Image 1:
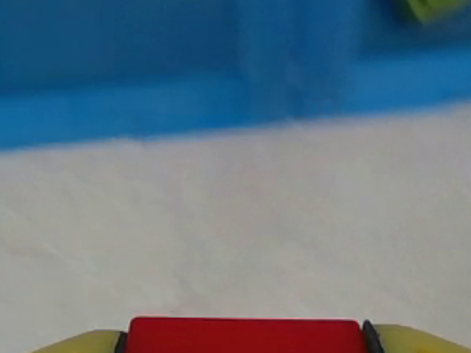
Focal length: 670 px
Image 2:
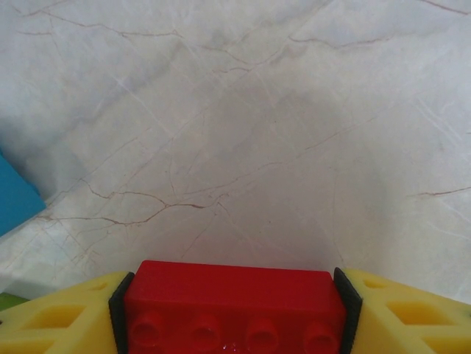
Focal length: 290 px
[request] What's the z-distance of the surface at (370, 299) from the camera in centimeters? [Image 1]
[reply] 23.4 centimeters
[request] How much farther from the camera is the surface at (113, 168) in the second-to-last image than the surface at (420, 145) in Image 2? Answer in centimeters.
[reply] 14.6 centimeters
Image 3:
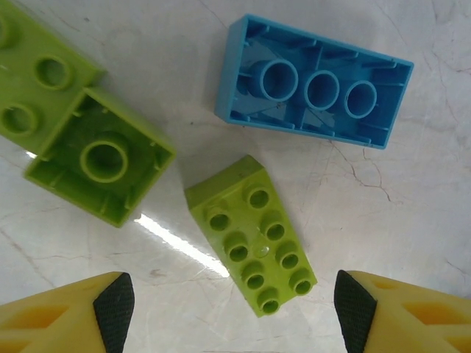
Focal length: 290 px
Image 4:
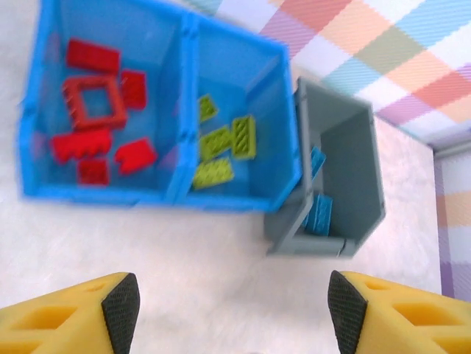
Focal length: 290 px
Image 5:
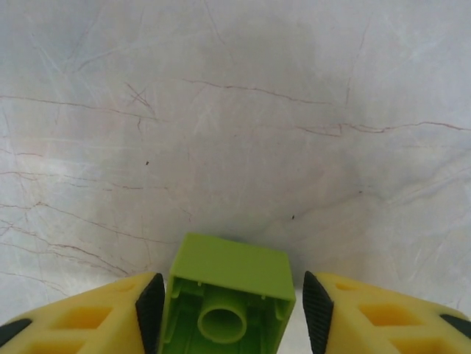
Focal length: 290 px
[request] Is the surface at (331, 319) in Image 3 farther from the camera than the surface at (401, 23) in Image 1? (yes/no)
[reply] No
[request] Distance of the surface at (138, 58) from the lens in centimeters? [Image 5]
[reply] 7.6 centimeters
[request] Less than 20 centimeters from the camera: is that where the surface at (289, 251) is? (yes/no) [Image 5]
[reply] Yes
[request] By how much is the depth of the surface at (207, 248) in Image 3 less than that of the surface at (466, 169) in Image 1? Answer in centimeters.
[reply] 9.7 centimeters
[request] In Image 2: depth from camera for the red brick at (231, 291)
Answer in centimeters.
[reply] 8.2 centimeters
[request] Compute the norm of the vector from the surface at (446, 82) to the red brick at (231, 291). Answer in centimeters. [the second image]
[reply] 8.3 centimeters
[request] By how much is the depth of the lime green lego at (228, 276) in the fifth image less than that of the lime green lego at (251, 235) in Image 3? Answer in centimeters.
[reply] 4.1 centimeters
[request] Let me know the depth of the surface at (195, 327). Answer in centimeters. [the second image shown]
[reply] 7.5 centimeters
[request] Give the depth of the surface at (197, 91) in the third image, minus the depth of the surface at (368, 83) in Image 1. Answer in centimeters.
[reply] -6.3 centimeters
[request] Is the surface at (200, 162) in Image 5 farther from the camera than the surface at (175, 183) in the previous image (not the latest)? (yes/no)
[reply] No
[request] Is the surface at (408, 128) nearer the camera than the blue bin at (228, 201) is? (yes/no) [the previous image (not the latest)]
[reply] No
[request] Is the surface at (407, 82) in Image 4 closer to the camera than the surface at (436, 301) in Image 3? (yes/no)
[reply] No
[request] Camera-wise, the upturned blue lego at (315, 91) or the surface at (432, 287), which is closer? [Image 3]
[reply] The upturned blue lego at (315, 91)
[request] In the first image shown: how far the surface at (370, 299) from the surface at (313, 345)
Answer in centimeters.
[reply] 16.2 centimeters
